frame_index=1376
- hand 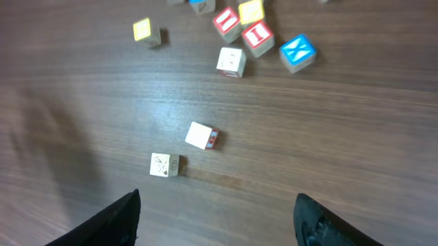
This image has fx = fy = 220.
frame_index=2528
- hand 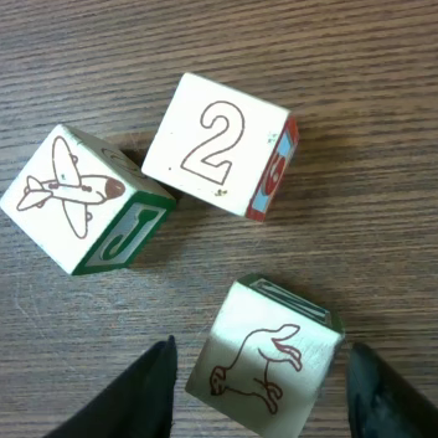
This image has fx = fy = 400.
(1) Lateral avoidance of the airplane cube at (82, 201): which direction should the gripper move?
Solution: right
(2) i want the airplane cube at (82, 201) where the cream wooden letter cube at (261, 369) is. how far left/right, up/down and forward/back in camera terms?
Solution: right 4.7 centimeters; down 3.5 centimeters; back 2.3 centimeters
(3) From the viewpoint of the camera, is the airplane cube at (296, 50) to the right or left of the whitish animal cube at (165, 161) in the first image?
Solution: right
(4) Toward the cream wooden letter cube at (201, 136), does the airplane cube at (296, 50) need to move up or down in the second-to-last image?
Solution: down
